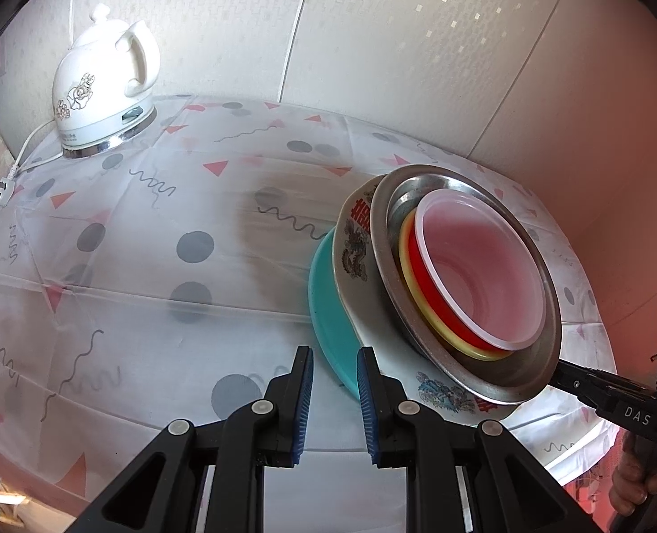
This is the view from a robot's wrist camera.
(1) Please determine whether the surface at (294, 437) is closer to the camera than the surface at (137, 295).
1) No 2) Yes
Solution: 2
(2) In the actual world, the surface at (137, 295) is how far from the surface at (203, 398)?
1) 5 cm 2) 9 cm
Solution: 2
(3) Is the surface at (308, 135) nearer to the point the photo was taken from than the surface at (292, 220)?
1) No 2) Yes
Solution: 1
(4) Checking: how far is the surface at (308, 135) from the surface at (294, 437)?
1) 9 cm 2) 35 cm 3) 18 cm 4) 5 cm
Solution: 2
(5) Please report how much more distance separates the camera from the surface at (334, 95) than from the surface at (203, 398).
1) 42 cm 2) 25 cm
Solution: 2
